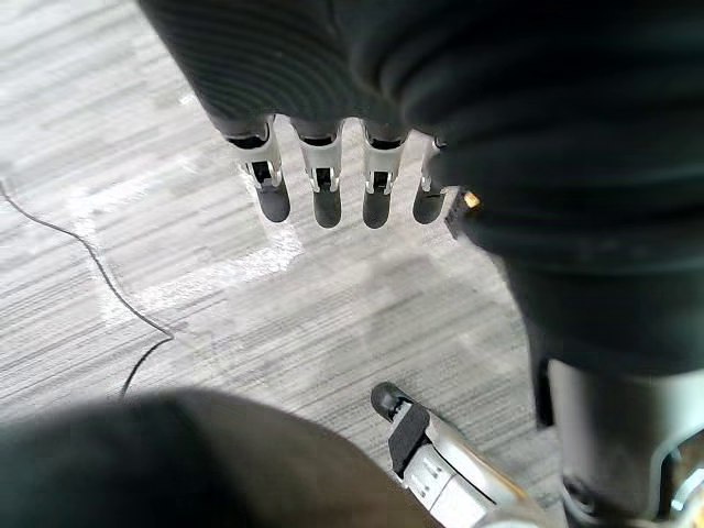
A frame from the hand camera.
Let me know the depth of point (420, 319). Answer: Approximately 61.6 cm.
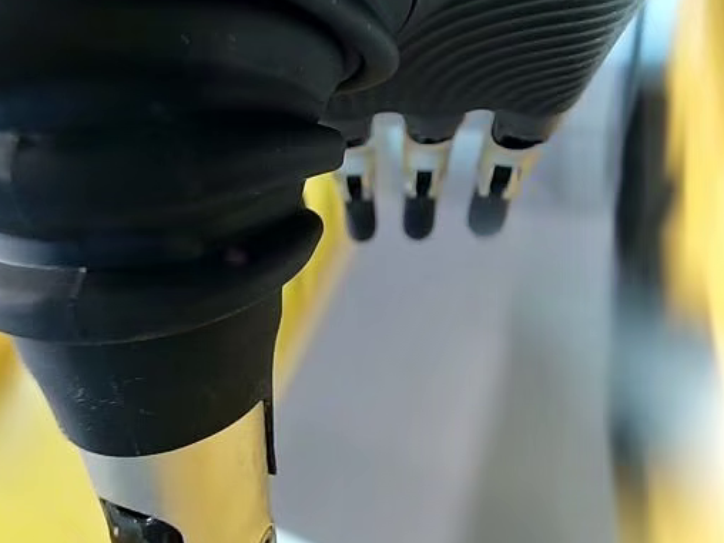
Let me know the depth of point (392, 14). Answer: Approximately 6.1 cm.
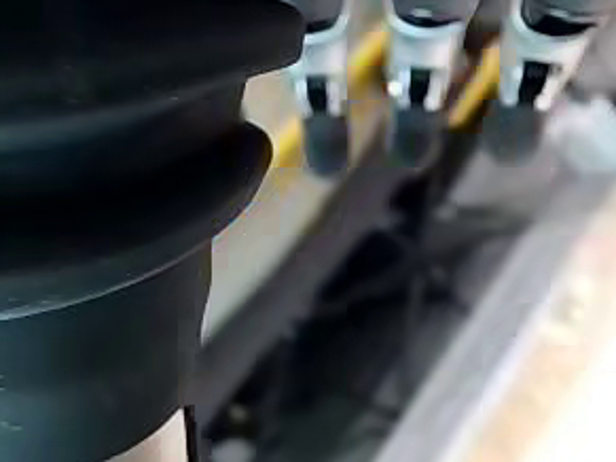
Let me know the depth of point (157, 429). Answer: Approximately 8.2 cm.
